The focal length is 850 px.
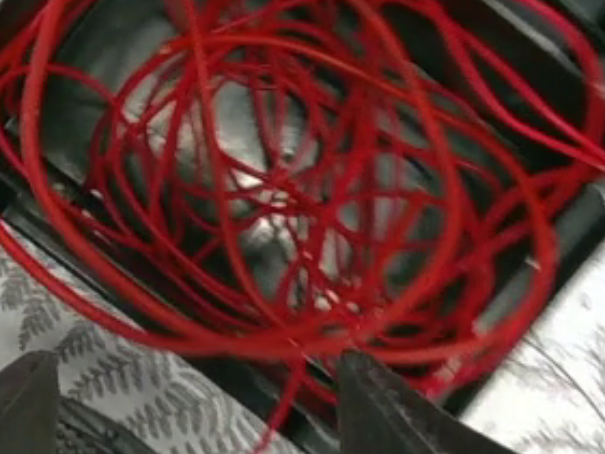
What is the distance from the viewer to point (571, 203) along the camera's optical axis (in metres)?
0.245

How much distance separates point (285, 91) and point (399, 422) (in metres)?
0.172

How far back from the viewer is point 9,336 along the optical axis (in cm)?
27.3

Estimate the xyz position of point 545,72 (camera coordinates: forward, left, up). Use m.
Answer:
(0.213, -0.058, 0.037)

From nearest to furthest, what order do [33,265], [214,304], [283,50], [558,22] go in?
1. [33,265]
2. [558,22]
3. [214,304]
4. [283,50]

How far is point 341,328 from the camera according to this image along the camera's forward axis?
232 mm

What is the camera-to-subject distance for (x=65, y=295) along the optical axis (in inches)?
7.07

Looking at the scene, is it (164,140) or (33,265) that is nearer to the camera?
(33,265)

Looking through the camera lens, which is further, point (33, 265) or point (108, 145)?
point (108, 145)

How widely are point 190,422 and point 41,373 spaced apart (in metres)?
0.161

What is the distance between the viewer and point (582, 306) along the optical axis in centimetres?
29.8

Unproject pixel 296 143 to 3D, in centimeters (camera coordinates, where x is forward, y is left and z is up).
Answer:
(27.4, 0.3, 2.7)

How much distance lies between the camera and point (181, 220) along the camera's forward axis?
263 millimetres

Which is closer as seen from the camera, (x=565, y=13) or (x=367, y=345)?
(x=565, y=13)

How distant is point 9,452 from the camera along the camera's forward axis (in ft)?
0.352

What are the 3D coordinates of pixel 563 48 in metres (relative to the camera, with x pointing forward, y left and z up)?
(0.207, -0.060, 0.041)

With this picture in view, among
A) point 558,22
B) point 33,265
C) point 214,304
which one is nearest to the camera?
point 33,265

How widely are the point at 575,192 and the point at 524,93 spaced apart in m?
0.046

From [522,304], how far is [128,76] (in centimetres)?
13.8

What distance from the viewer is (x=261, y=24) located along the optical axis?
24.7 cm

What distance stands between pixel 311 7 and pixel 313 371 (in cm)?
10.6

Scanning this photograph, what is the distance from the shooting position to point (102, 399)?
0.279 metres

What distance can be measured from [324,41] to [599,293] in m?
0.129
